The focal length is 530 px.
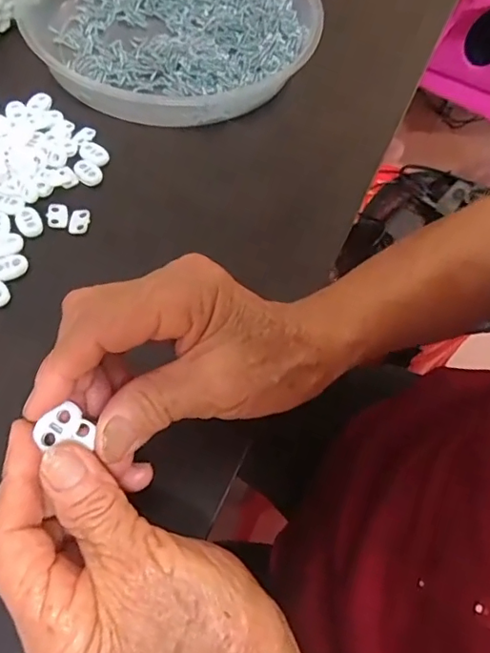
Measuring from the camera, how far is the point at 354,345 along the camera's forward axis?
24.4 cm

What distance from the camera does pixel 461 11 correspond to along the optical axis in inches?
32.98

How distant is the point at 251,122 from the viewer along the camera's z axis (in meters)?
0.388

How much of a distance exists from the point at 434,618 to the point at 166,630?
14.8cm

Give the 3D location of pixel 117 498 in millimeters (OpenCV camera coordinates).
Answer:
(-49, 65, 199)

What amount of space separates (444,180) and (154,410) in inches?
28.64

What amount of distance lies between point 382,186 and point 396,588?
644 millimetres

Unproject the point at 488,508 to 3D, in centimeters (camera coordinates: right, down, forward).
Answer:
(11.1, 8.3, 26.2)

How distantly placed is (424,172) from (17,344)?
2.295 ft

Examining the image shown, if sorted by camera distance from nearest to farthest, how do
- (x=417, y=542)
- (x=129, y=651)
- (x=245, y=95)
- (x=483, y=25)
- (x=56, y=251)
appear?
(x=129, y=651) < (x=417, y=542) < (x=56, y=251) < (x=245, y=95) < (x=483, y=25)

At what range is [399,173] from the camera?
81.1 cm

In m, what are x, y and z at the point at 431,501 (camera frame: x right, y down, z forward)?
(0.096, 0.091, 0.293)

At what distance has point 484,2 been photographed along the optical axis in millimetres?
806

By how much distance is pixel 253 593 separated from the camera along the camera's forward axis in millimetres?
198

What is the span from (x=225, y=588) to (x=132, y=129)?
0.314m

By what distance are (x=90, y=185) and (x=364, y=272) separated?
192 mm

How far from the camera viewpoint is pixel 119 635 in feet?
0.562

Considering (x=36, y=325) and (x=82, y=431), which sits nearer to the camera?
(x=82, y=431)

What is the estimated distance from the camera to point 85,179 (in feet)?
1.142

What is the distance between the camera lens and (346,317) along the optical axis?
244 millimetres

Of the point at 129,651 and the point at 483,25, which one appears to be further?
the point at 483,25

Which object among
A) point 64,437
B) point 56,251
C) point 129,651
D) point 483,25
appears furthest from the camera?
point 483,25

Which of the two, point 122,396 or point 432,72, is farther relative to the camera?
point 432,72
